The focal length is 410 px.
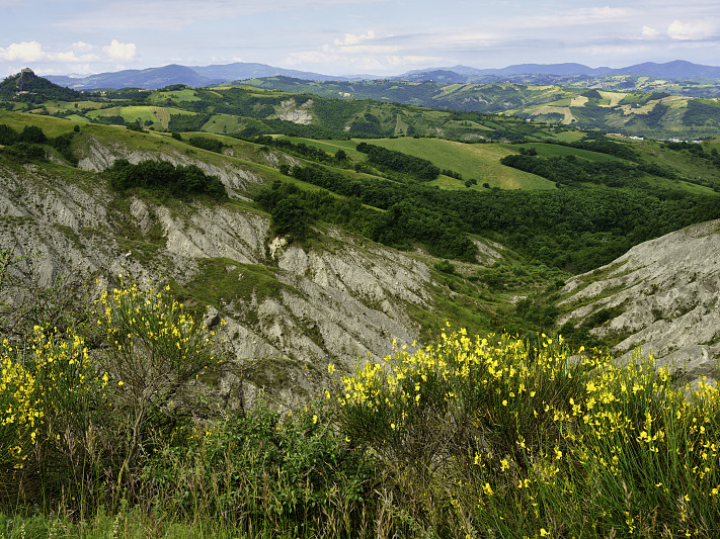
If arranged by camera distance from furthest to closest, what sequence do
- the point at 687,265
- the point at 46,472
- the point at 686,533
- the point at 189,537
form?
the point at 687,265
the point at 46,472
the point at 189,537
the point at 686,533

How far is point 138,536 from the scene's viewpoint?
27.7 ft

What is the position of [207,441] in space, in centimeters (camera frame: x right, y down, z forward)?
(-441, 496, 1159)

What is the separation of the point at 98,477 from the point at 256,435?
4.13m

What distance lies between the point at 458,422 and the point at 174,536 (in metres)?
8.07

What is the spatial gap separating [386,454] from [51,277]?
4814cm

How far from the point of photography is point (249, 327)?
4916cm

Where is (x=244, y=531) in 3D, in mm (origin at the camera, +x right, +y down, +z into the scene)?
(-2827, 6396, 9862)

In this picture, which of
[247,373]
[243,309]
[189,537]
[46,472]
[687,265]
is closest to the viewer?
[189,537]

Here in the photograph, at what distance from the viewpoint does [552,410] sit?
40.6 feet

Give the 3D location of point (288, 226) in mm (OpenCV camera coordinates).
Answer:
(-13815, -8257, 77488)

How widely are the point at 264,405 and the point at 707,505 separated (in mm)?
11115

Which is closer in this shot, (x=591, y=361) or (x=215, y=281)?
(x=591, y=361)

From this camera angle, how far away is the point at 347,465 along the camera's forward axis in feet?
39.2

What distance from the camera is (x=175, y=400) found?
1572 centimetres

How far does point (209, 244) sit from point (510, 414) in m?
67.6

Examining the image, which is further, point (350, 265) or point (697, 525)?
point (350, 265)

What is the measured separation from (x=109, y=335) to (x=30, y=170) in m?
81.6

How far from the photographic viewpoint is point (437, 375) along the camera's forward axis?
13.1 meters

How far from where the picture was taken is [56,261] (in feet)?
154

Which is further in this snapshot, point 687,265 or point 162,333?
point 687,265

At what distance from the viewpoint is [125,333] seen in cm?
1496

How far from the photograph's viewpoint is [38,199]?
6846 centimetres
